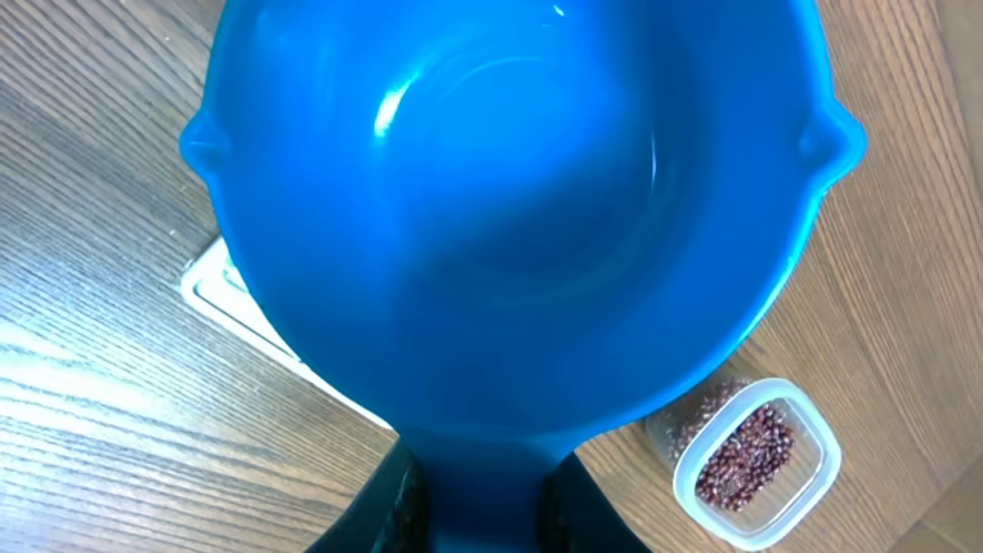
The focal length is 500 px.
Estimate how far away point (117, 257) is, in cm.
23.9
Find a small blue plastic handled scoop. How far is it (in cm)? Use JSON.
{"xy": [519, 177], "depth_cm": 11.3}
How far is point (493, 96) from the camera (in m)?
0.110
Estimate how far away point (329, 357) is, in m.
0.081
